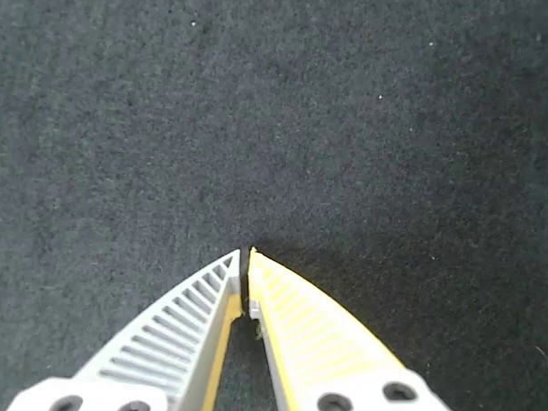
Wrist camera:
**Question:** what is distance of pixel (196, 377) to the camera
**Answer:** 9.1 cm.

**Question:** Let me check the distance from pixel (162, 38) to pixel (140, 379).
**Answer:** 13.6 cm.

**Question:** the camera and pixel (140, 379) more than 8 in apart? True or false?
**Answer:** False.

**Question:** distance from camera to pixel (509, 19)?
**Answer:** 16.5 cm.

